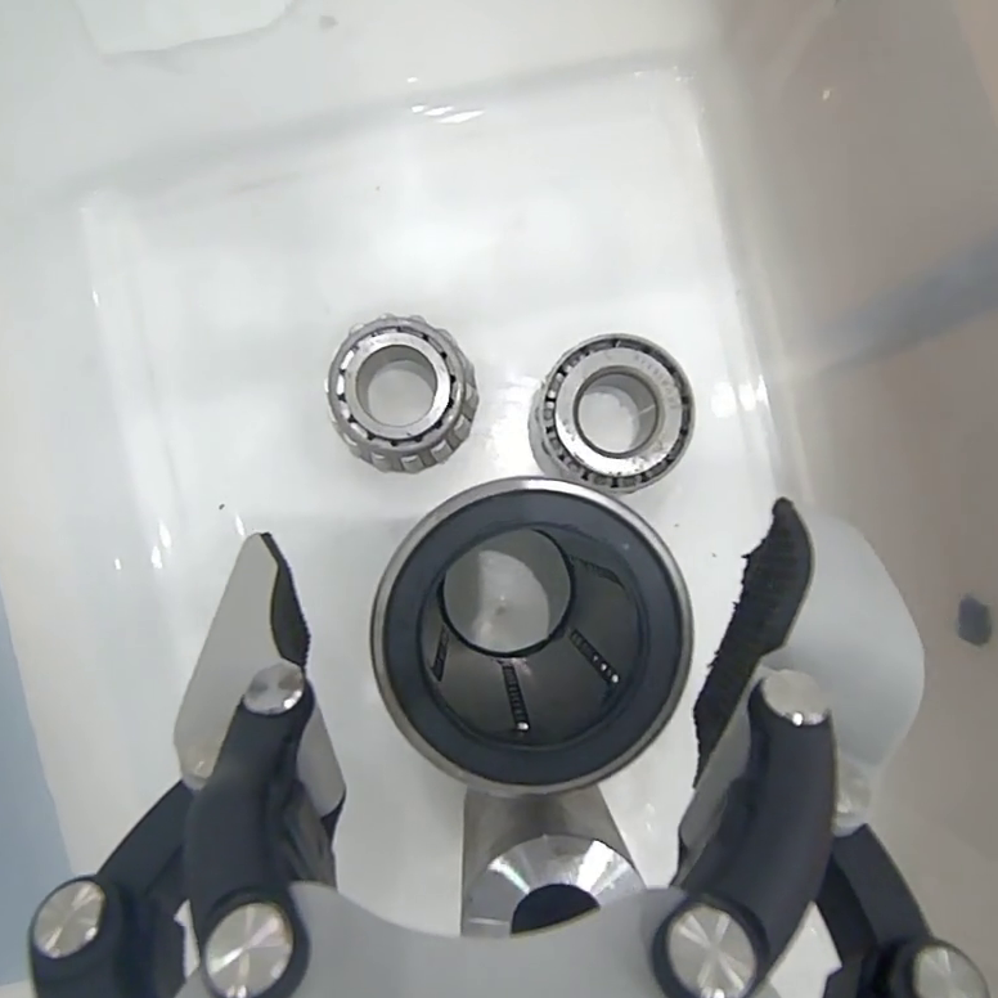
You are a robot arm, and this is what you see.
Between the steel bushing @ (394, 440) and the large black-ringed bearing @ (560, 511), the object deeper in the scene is the steel bushing.
